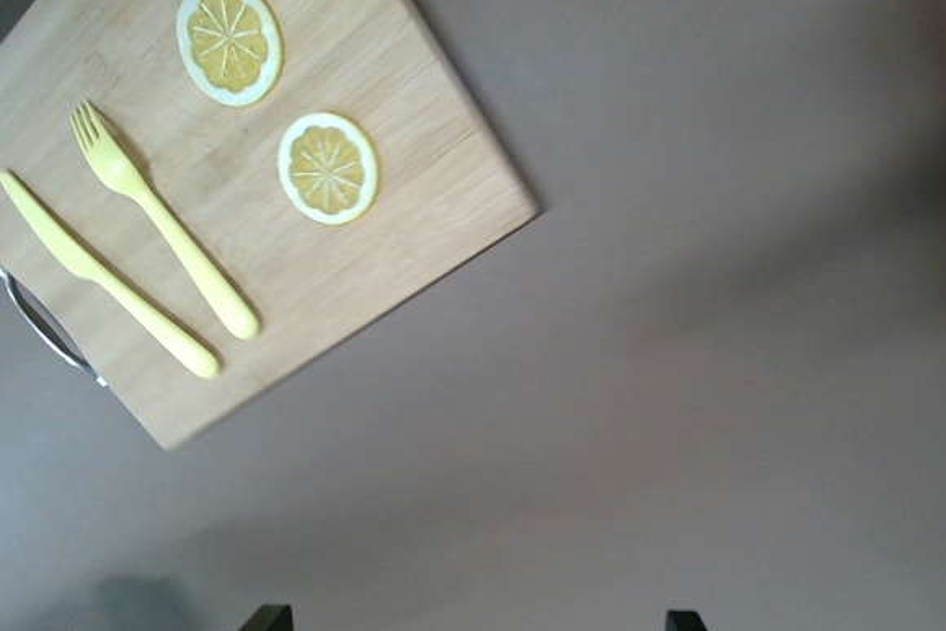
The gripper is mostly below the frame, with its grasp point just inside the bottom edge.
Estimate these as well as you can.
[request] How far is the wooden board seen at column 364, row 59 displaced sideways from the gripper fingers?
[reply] I'd say 7.1 cm to the left.
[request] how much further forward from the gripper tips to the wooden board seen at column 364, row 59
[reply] Around 18.7 cm to go.
